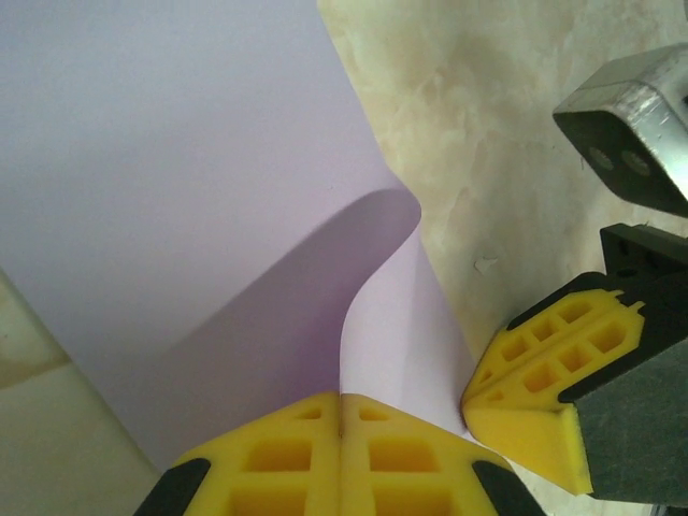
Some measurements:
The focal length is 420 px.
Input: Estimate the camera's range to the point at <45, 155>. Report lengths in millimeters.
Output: 76 mm
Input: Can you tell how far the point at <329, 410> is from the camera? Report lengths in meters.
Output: 0.082 m
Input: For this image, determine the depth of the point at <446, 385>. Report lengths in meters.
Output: 0.143 m
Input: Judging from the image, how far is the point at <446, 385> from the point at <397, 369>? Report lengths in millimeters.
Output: 26 mm
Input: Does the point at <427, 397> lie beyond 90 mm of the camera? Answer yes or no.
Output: Yes
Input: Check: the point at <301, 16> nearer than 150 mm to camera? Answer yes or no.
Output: Yes
